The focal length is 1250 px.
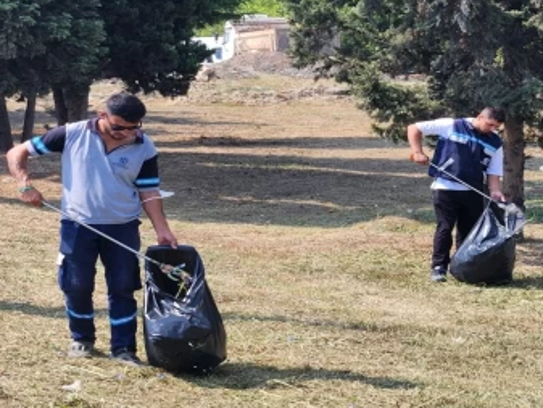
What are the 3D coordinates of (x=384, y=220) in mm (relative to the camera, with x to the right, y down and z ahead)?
(1631, 233, 18030)

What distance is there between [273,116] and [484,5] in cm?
3238

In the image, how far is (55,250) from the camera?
13.8 m

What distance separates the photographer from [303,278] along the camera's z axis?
1288cm

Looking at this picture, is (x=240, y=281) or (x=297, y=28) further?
(x=297, y=28)

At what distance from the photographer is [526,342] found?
31.9ft

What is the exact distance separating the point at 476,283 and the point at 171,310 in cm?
572

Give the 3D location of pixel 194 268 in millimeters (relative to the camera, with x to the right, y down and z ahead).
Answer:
(-464, 387, 7541)

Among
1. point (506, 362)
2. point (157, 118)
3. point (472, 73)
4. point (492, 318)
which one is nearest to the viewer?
point (506, 362)

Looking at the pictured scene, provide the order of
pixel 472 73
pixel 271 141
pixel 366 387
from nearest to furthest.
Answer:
pixel 366 387 → pixel 472 73 → pixel 271 141

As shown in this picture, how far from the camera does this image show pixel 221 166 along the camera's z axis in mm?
27052

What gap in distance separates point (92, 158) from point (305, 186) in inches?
623

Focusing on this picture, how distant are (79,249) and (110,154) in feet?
1.97

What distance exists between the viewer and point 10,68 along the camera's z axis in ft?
67.9

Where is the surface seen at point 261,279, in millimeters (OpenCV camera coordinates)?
(-96, 757, 12522)

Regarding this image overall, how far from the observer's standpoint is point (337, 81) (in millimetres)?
15716

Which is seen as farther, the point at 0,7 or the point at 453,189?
the point at 0,7

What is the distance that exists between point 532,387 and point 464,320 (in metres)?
2.59

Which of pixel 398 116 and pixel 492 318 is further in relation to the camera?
pixel 398 116

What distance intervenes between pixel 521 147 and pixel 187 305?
8.81 m

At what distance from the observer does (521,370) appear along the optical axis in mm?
8720

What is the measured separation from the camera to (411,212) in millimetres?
18918

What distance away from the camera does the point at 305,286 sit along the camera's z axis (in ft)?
40.3
